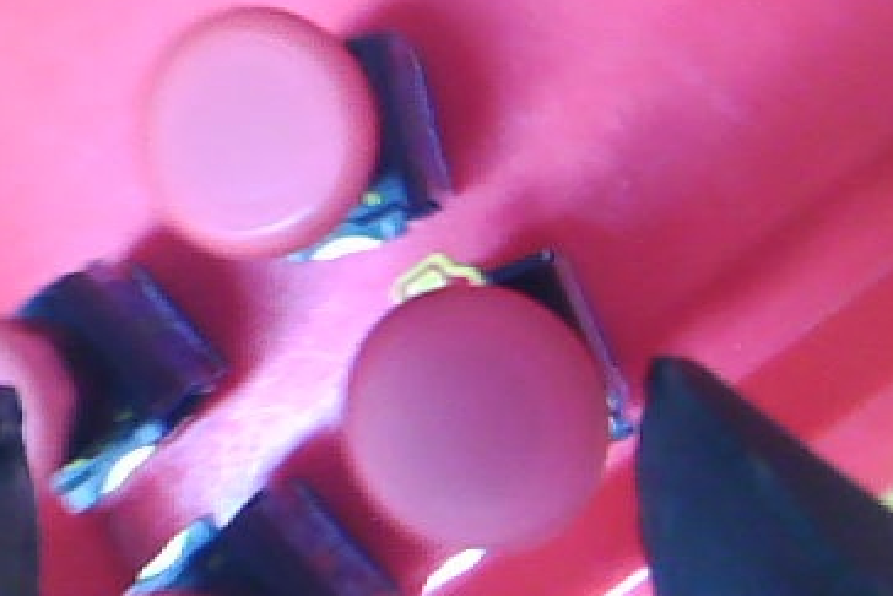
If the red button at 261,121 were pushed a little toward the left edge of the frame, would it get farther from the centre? yes
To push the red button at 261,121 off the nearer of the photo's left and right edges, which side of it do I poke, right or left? right
